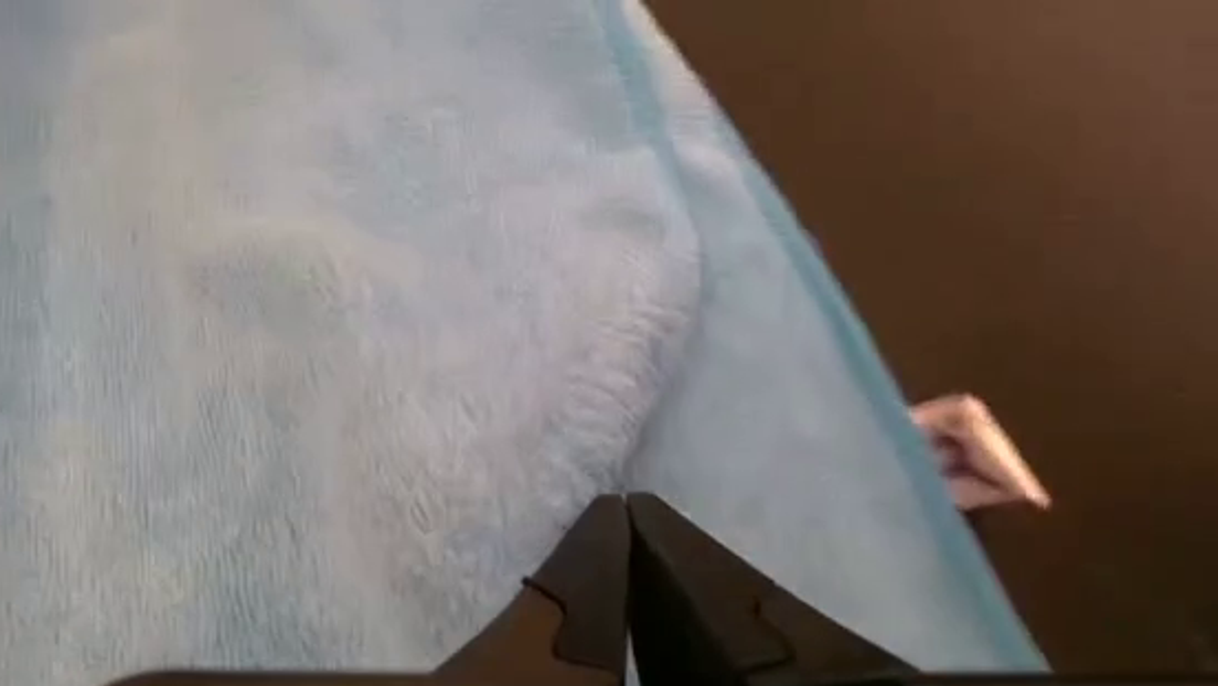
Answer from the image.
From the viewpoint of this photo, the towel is 16 cm away.
